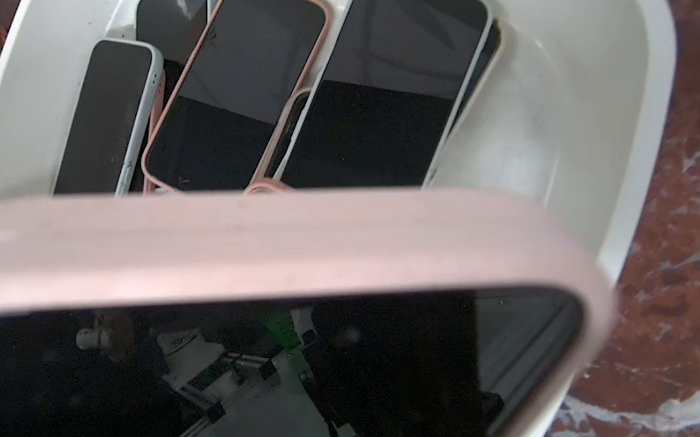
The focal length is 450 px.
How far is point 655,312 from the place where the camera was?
0.283 m

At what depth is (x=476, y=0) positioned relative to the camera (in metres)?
0.264

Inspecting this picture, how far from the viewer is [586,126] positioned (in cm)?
26.5

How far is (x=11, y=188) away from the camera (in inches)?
11.16

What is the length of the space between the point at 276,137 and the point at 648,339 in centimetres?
21.8

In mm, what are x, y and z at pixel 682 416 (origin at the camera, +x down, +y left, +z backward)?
(90, -156, -278)

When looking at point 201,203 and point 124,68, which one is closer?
point 201,203

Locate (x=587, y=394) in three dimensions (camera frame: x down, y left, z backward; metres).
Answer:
(0.086, -0.118, -0.283)

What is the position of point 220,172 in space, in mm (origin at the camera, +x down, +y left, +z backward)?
(-28, 84, -283)

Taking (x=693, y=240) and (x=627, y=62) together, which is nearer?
(x=627, y=62)

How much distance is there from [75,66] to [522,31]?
300 millimetres

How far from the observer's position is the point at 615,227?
21.2 cm

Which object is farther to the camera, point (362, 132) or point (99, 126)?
point (99, 126)

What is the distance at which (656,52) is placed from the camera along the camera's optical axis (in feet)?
0.704

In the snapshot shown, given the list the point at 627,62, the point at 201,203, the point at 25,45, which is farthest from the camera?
the point at 25,45

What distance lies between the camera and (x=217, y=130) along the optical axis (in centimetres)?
28.2

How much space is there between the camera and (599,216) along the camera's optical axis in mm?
224

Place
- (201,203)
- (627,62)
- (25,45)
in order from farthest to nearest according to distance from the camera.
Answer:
(25,45) → (627,62) → (201,203)

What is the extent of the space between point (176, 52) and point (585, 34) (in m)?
0.243

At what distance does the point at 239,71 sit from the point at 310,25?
0.055m

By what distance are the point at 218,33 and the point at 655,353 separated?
295 millimetres

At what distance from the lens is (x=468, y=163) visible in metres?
0.297

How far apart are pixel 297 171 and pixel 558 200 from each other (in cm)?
13.4
